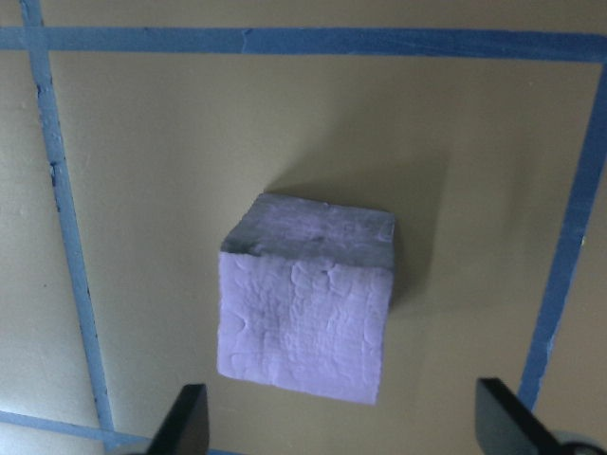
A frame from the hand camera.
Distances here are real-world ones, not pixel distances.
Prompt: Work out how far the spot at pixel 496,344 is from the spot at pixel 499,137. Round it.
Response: approx 10 cm

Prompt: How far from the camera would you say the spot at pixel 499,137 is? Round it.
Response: It's roughly 18 cm from the lens.

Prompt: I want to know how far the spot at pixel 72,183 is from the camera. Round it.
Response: I'd say 22 cm.

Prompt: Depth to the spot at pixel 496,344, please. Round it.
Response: Roughly 21 cm.

